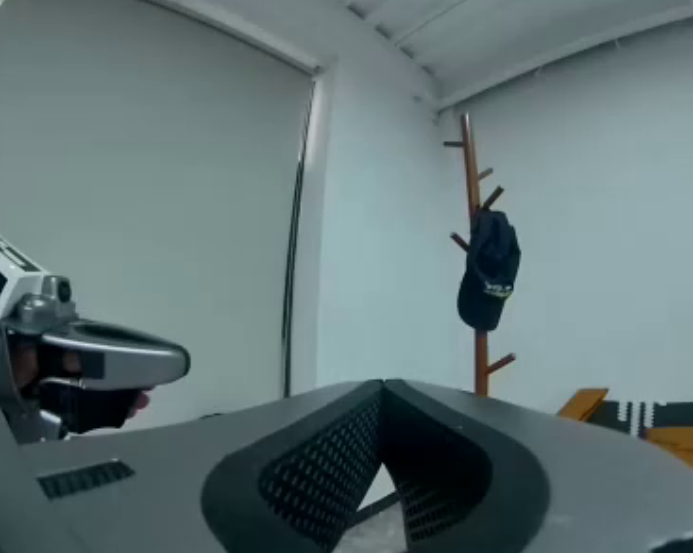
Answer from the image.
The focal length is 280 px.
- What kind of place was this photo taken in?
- It is an indoor room with pale walls and a white ceiling.
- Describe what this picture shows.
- Past a grey and black gripper, a dark cap hangs on a wooden coat stand in the corner of a pale room, with another grey device at the left and orange and dark grey pieces at the lower right.
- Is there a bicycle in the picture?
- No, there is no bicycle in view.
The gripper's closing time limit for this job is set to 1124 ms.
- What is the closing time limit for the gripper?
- The closing time limit is 1124 ms.
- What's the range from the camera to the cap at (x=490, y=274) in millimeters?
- About 582 millimetres.
